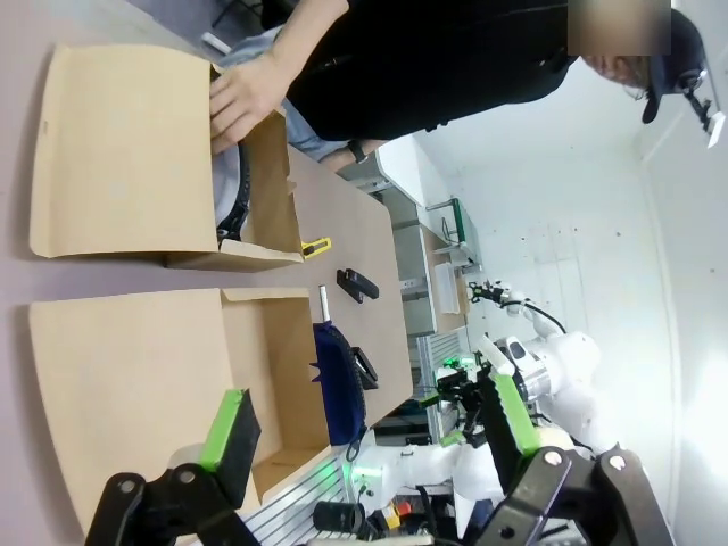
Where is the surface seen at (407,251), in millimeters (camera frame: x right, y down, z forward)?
(267, -165, 2493)

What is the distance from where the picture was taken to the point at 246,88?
0.448 m

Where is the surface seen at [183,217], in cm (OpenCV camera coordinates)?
(-17.9, -6.1, 38.1)

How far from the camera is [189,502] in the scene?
0.268ft

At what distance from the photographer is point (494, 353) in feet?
2.230

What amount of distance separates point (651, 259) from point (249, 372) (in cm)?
315.0

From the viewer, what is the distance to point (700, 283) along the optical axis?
2.168m

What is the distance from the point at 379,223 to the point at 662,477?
3170 mm

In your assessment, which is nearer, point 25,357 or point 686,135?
point 25,357

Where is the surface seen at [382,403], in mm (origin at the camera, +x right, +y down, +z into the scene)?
(47, 305, 983)

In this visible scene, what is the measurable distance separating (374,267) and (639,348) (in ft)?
8.589

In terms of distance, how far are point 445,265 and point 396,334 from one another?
50.01 inches

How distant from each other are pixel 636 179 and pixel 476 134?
1366mm

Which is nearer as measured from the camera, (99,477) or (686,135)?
(99,477)

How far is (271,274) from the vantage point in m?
0.646

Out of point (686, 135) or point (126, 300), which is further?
point (686, 135)

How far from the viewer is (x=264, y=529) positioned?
686 millimetres

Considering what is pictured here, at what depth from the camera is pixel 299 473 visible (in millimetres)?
482

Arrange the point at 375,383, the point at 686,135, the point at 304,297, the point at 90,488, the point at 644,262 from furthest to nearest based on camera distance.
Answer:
the point at 644,262, the point at 686,135, the point at 375,383, the point at 304,297, the point at 90,488

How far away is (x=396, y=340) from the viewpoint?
1146mm

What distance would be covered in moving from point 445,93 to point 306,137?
326mm

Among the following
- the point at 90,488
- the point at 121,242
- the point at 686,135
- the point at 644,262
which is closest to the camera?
the point at 90,488

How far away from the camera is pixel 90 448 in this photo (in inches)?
10.80
